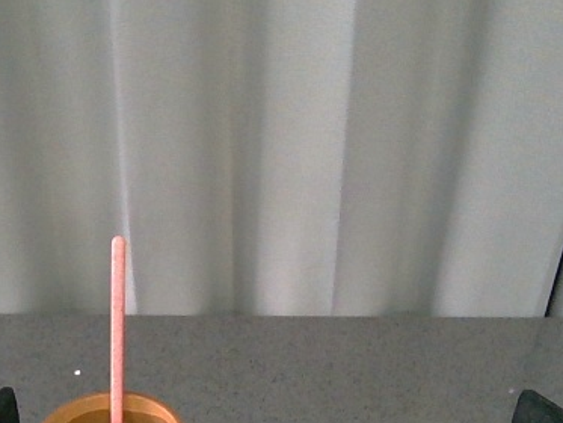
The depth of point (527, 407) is 3.9 inches.
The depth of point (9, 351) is 21.7 inches.
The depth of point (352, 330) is 24.4 inches.
